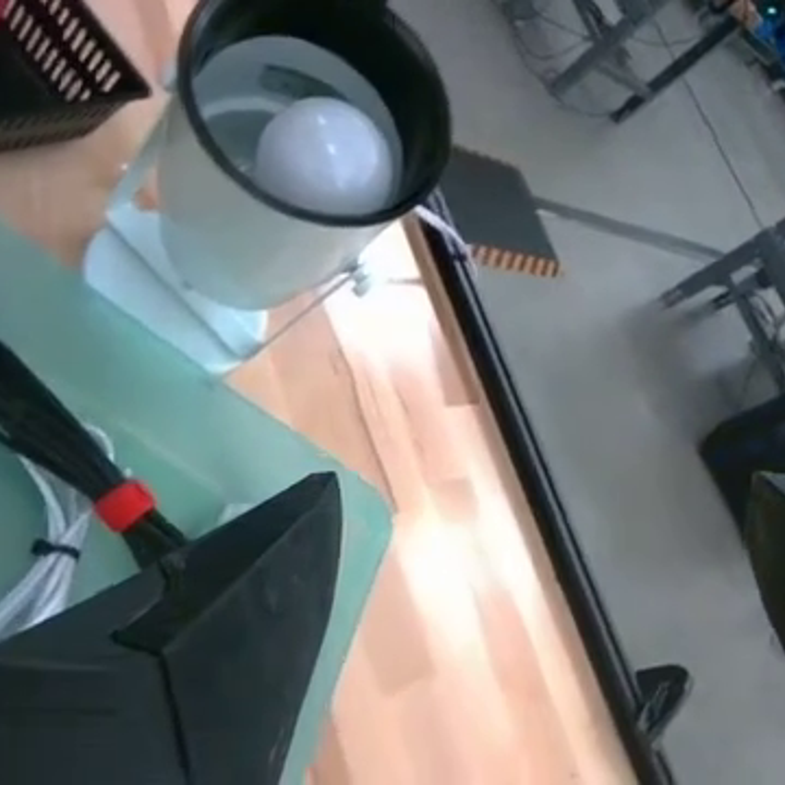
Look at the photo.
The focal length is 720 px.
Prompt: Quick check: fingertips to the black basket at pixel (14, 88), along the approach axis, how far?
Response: It's 12.8 in.

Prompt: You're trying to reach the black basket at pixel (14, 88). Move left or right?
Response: The answer is left.

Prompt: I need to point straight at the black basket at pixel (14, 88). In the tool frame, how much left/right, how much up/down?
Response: It's 10.8 in to the left and 2.9 in up.

